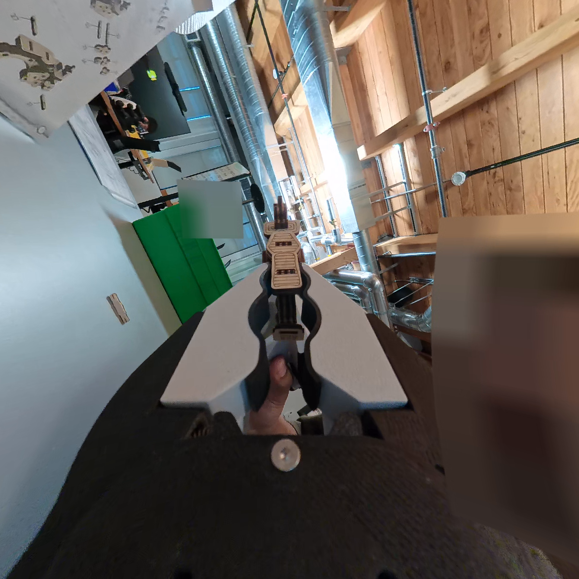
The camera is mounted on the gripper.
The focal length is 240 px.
Q: What's the range from the camera to the wooden model @ (283, 266)?
A: Estimated at 0.12 meters.
Q: the depth at pixel (457, 63)?
A: 2.10 meters.
Q: Estimate depth: pixel (296, 85).
A: Looks like 3.99 meters.
Q: So how far away from us is pixel (257, 100) in this picture?
A: Roughly 4.25 meters from the viewpoint.
